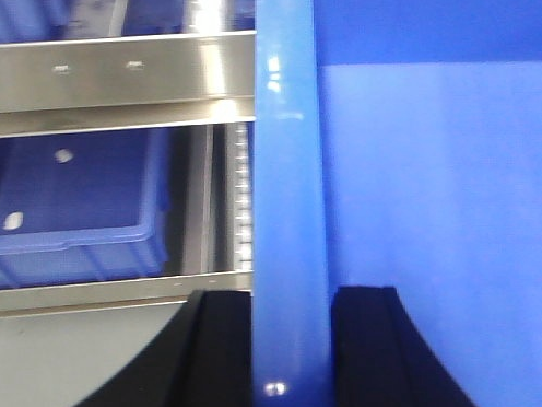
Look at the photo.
1. what depth is the steel crossbar at [101, 78] at
[centimetres] No need to be exact.
43
2. Is the camera closer to the spot at pixel [367, 204] than to the spot at pixel [528, 372]? (yes/no)
no
3. How far is the spot at pixel [282, 148] from me, looking through this camera (centimetres)? No need to be exact.
12
4. How far away does the spot at pixel [470, 264] sit from the point where this was shot (centimetres)? No need to be exact.
28
5. Find how much deeper the spot at pixel [145, 95] is than the spot at pixel [476, 394] in this image. [centimetres] No need to be exact.
18
6. I need to know if the spot at pixel [451, 218] is closer than 20 cm to the camera. (yes/no)
no
7. Give an estimate of the distance between the spot at pixel [282, 148] and the steel crossbar at [101, 78]. [centimetres] No need to be exact.
36
